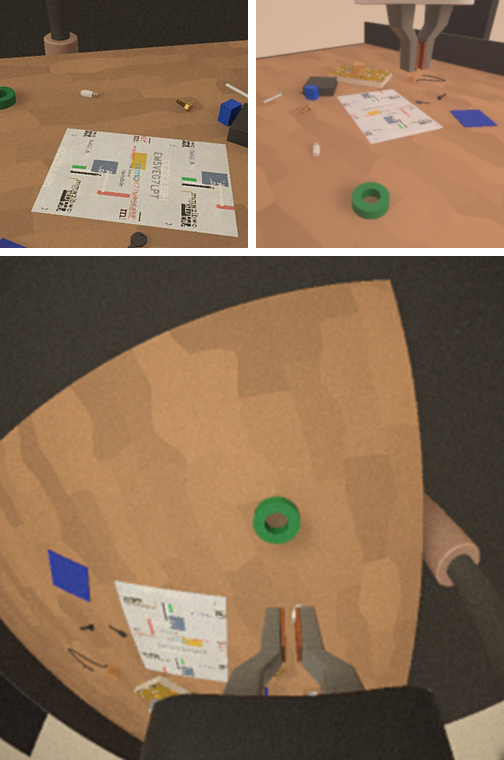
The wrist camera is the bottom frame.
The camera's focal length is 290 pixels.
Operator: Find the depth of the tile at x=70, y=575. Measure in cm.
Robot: Looks like 47.5 cm.
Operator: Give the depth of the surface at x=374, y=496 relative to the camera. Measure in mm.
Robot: The surface at x=374, y=496 sits about 359 mm away.
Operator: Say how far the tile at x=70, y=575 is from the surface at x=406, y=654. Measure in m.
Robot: About 0.730 m apart.
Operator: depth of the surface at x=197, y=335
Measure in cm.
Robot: Depth: 28.9 cm.
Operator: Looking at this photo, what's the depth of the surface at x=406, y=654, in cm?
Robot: Looks like 51.1 cm.
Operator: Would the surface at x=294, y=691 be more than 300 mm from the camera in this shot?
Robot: Yes.
